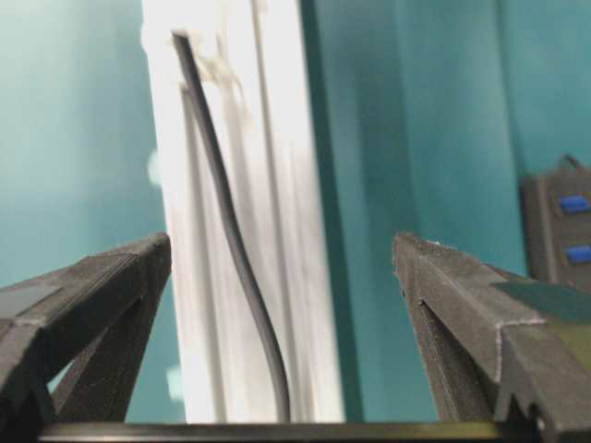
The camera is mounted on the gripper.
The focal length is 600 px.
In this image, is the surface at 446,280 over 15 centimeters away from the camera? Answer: No
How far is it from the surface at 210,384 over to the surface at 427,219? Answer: ~11.4 centimeters
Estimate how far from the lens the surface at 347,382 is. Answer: ~25.6 centimeters
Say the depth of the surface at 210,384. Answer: ~23.0 centimeters
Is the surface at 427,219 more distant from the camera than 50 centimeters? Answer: No
